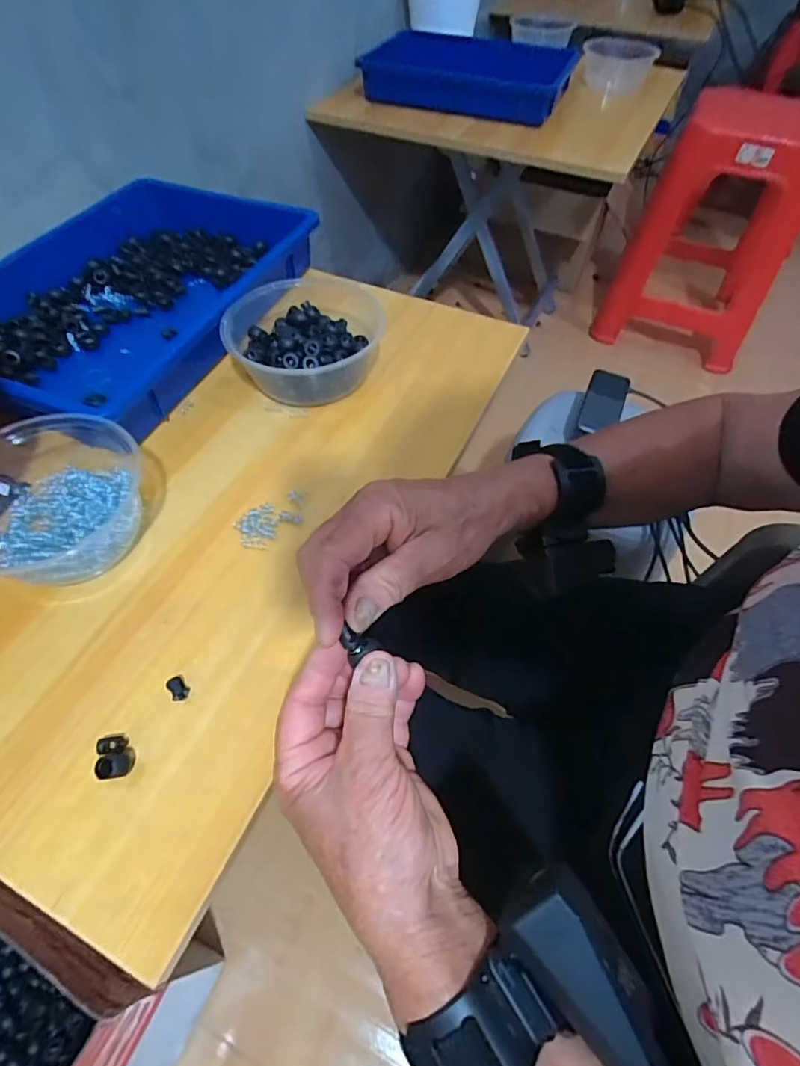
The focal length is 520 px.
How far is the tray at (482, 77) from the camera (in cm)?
99.5
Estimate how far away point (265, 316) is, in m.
0.471
